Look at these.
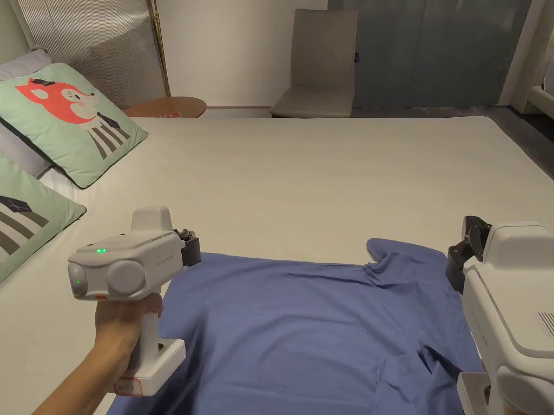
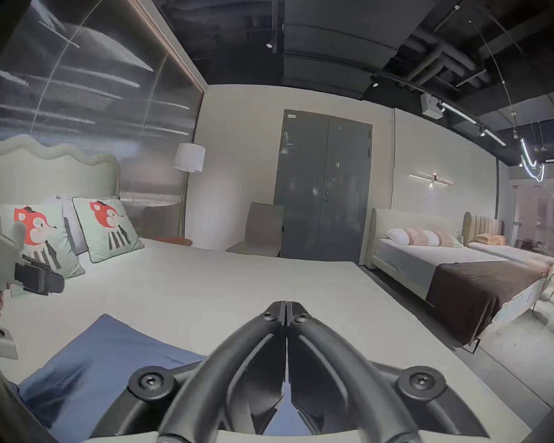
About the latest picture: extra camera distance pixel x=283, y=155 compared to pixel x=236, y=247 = 1.00 metres
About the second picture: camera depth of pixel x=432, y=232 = 2.35 metres
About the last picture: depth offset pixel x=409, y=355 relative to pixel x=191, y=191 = -2.37 metres
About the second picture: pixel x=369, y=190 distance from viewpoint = 2.78 metres
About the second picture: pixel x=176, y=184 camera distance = 2.48 metres
